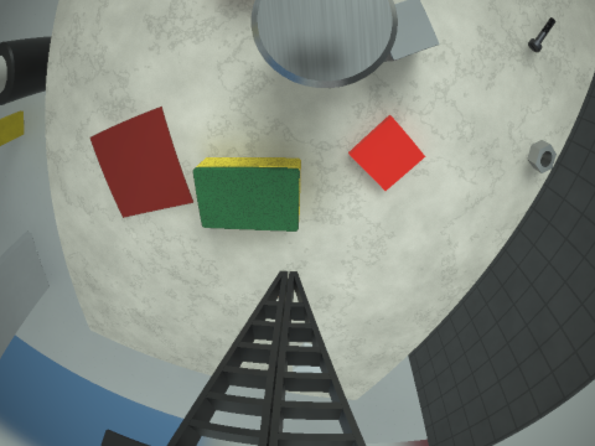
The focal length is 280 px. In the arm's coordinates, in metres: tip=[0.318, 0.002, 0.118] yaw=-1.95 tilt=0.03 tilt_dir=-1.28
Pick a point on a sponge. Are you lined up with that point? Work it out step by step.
Sponge: at (249, 192)
Where the gripper would land: (302, 155)
Error right in the picture ~ -0.046 m
Error up in the picture ~ -0.024 m
Picture right, in the arm's axes = (cos(yaw), sin(yaw)) = (cos(-1.95), sin(-1.95)) = (-0.370, -0.929)
Picture up, in the arm's axes = (-sin(yaw), cos(yaw)) = (0.929, -0.370)
Move = error right * picture right + error up * picture up = -0.046 * (-0.370, -0.929) + (-0.024) * (0.929, -0.370) = (-0.005, 0.052) m
Goal = tip + move = (0.318, 0.002) + (-0.005, 0.052) = (0.313, 0.054) m
Distance to move = sqrt((-0.005)**2 + 0.052**2) = 0.052 m
Lined up (within 0.02 m)? 0.052 >= 0.02, so no
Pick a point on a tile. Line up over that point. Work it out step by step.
Tile: at (387, 153)
Where the gripper would land: (302, 155)
Error right in the picture ~ 0.078 m
Error up in the picture ~ 0.009 m
Picture right, in the arm's axes = (cos(yaw), sin(yaw)) = (cos(-1.95), sin(-1.95)) = (-0.370, -0.929)
Picture up, in the arm's axes = (-sin(yaw), cos(yaw)) = (0.929, -0.370)
Move = error right * picture right + error up * picture up = 0.078 * (-0.370, -0.929) + 0.009 * (0.929, -0.370) = (-0.020, -0.076) m
Goal = tip + move = (0.318, 0.002) + (-0.020, -0.076) = (0.298, -0.074) m
Distance to move = sqrt((-0.020)**2 + (-0.076)**2) = 0.079 m
Lined up before moving (within 0.02 m)? 0.079 >= 0.02, so no
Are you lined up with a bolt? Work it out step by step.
Bolt: at (536, 41)
Where the gripper would land: (302, 155)
Error right in the picture ~ 0.227 m
Error up in the picture ~ 0.152 m
Picture right, in the arm's axes = (cos(yaw), sin(yaw)) = (cos(-1.95), sin(-1.95)) = (-0.370, -0.929)
Picture up, in the arm's axes = (-sin(yaw), cos(yaw)) = (0.929, -0.370)
Move = error right * picture right + error up * picture up = 0.227 * (-0.370, -0.929) + 0.152 * (0.929, -0.370) = (0.057, -0.267) m
Goal = tip + move = (0.318, 0.002) + (0.057, -0.267) = (0.375, -0.265) m
Distance to move = sqrt(0.057**2 + (-0.267)**2) = 0.273 m
Lined up (within 0.02 m)? 0.273 >= 0.02, so no
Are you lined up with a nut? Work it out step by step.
Nut: at (546, 159)
Where the gripper would land: (302, 155)
Error right in the picture ~ 0.285 m
Error up in the picture ~ 0.026 m
Picture right, in the arm's axes = (cos(yaw), sin(yaw)) = (cos(-1.95), sin(-1.95)) = (-0.370, -0.929)
Picture up, in the arm's axes = (-sin(yaw), cos(yaw)) = (0.929, -0.370)
Move = error right * picture right + error up * picture up = 0.285 * (-0.370, -0.929) + 0.026 * (0.929, -0.370) = (-0.081, -0.274) m
Goal = tip + move = (0.318, 0.002) + (-0.081, -0.274) = (0.237, -0.272) m
Distance to move = sqrt((-0.081)**2 + (-0.274)**2) = 0.286 m
Lined up (within 0.02 m)? 0.286 >= 0.02, so no
